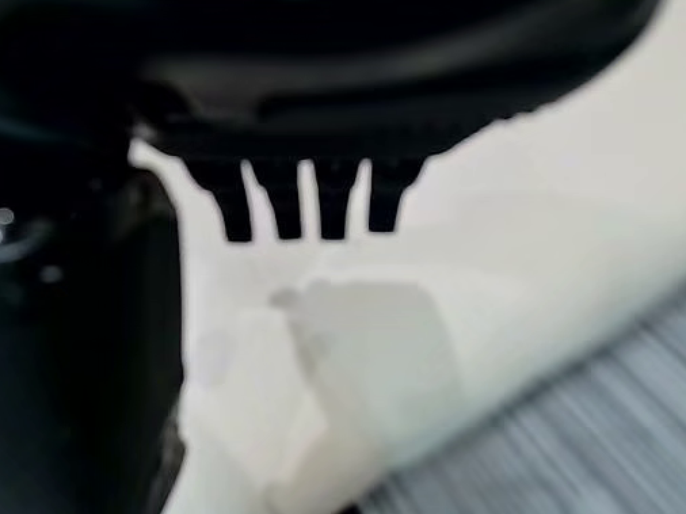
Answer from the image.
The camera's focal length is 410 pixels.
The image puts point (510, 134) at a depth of 11.9 inches.
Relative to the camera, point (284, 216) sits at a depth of 5.3 inches.
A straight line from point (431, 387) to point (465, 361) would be 1.2 inches long.
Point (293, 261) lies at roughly 11.4 inches from the camera.
